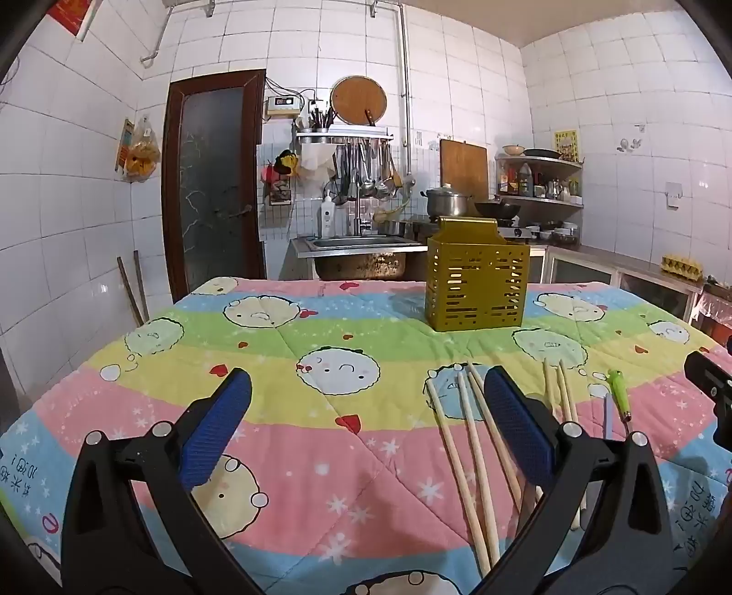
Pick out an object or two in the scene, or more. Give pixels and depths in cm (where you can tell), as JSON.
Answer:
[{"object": "brown door", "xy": [210, 183], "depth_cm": 142.4}, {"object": "green handle", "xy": [621, 395]}, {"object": "striped cartoon quilt", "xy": [320, 412], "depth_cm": 23.8}, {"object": "sink", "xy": [360, 243]}, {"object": "yellow slotted utensil holder", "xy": [476, 278], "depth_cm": 38.5}]

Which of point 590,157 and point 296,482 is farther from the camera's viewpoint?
point 590,157

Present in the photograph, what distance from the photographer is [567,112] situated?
1547mm

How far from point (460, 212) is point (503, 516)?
155.7 cm

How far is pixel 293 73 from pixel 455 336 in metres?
1.819

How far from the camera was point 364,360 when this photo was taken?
327mm

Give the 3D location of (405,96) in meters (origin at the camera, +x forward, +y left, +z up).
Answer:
(1.575, -0.267, 1.320)

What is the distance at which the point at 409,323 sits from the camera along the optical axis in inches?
16.44

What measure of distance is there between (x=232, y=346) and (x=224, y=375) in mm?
68

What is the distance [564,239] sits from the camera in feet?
5.488

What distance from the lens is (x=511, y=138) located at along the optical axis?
75.99 inches

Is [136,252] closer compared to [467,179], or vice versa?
[136,252]

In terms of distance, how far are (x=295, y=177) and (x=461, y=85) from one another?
149.0cm

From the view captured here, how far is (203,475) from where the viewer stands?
59 mm

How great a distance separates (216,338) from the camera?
0.355 meters

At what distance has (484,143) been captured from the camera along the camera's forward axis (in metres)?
1.865

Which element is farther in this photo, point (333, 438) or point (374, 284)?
point (374, 284)

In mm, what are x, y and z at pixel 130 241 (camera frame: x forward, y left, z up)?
(1288, 1474, 308)
